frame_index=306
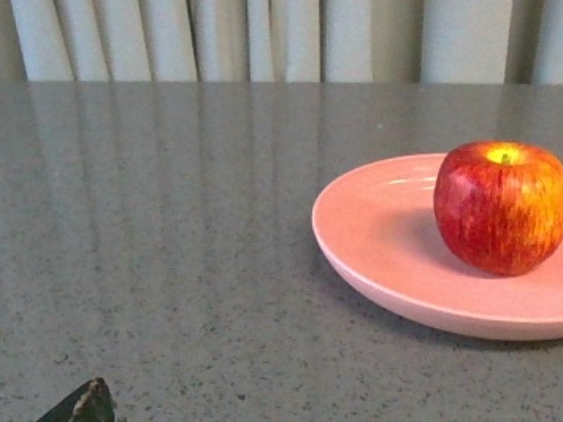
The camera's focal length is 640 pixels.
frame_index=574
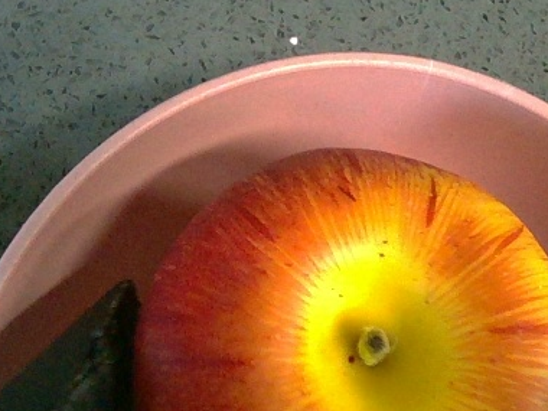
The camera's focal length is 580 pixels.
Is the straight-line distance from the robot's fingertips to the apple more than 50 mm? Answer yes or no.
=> no
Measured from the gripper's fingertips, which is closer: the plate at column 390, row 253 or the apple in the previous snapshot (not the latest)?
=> apple
